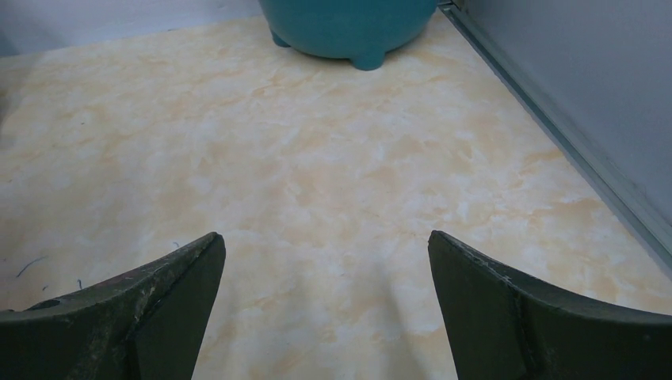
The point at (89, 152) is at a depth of 31.9 centimeters.
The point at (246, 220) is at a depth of 25.8 centimeters.
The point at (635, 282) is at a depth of 20.8 centimeters.
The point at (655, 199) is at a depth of 24.9 centimeters.
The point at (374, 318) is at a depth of 20.7 centimeters.
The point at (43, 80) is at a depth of 40.4 centimeters.
